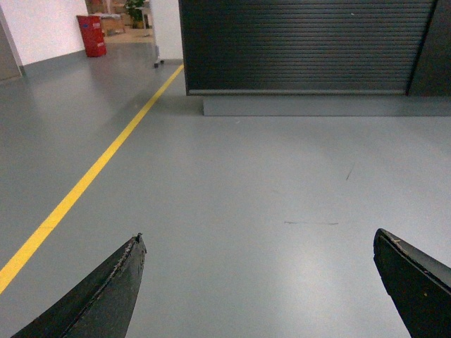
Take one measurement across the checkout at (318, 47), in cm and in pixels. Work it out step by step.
True size ≈ 132.8 cm
Opposite edges: (182, 47), (419, 47)
Size in the image = 419 − 182 = 237 px
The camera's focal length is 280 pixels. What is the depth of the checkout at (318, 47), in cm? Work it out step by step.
Depth = focal length × true size / size in the image = 280 × 132.8 / 237 = 156.9 cm
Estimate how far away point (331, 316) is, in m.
0.680
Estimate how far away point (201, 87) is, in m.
1.688
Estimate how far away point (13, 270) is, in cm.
79.8
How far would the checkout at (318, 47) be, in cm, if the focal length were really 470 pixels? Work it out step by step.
Depth = focal length × true size / size in the image = 470 × 132.8 / 237 = 263.4 cm
